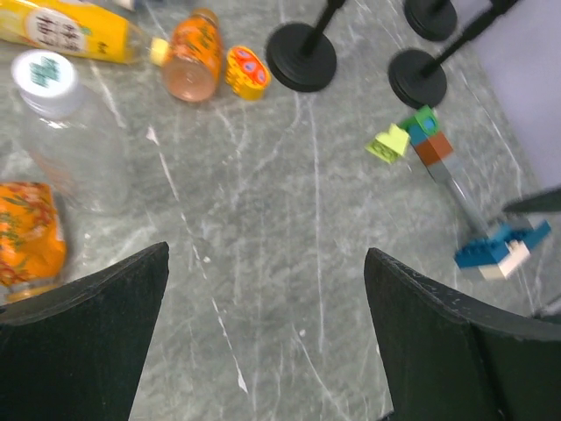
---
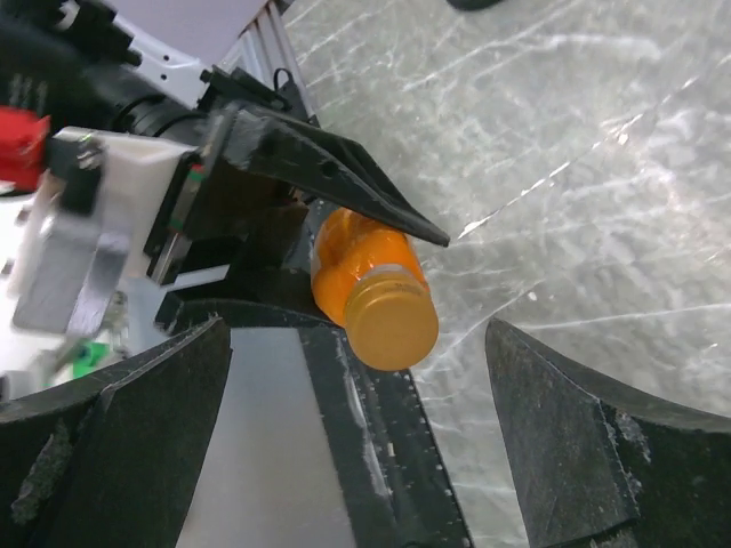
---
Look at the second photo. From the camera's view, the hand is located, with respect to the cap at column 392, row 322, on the left.
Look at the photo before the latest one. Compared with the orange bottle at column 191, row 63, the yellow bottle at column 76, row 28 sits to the left in the photo.
